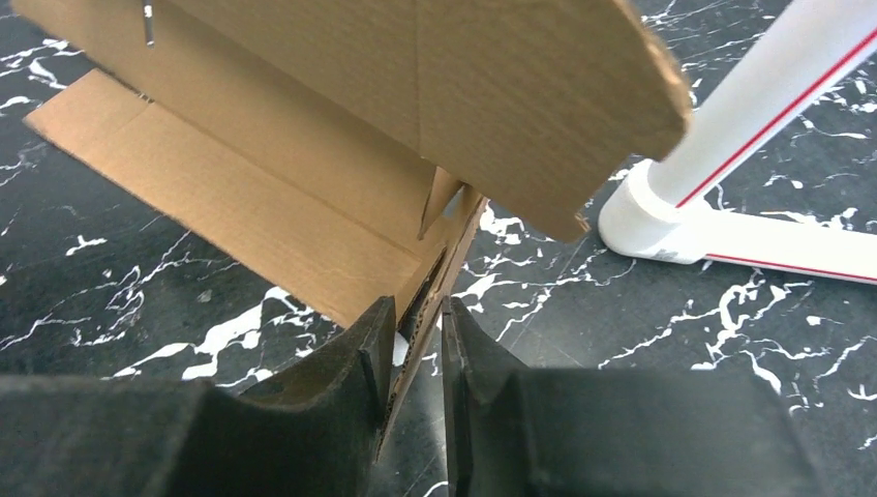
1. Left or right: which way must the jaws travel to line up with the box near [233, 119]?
left
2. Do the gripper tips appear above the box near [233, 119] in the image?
no
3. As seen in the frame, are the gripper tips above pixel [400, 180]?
no
